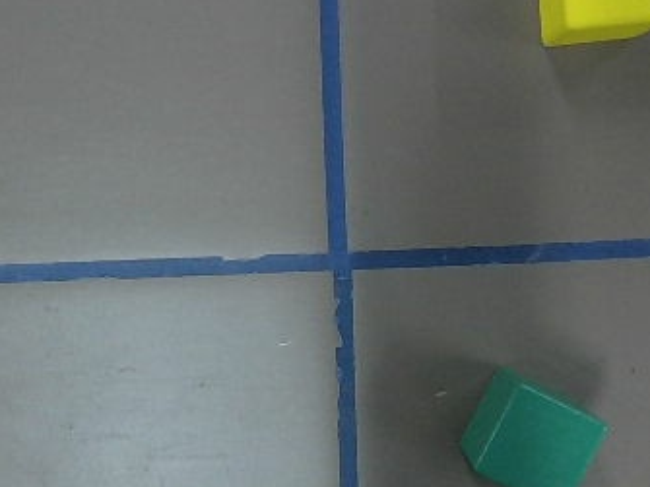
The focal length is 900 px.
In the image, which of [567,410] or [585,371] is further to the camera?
[585,371]

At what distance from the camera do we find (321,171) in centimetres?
47.7

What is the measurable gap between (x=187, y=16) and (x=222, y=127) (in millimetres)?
60

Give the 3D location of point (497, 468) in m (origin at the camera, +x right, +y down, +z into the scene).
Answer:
(0.083, 0.109, 0.434)

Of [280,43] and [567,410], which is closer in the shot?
[567,410]

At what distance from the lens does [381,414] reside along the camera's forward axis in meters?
0.484

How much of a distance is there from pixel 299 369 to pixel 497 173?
14.7 centimetres

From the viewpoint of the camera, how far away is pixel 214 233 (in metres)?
0.478

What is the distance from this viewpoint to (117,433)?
1.581 feet

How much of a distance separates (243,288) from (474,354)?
5.06 inches

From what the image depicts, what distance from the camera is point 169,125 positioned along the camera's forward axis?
47.5 cm

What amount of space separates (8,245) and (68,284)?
38 millimetres

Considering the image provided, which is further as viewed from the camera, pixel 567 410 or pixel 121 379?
pixel 121 379

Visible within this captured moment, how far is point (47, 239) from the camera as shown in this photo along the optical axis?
47.6cm

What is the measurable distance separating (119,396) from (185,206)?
11.0 centimetres

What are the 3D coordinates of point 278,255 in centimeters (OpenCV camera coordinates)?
(-2.5, 0.6, 47.9)

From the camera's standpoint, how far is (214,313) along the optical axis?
480 mm

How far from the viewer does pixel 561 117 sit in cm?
47.9

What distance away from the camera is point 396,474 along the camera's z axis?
1.594 feet

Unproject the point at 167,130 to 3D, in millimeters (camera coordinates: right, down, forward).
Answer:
(-83, -59, 475)

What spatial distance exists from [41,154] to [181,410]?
0.156 metres
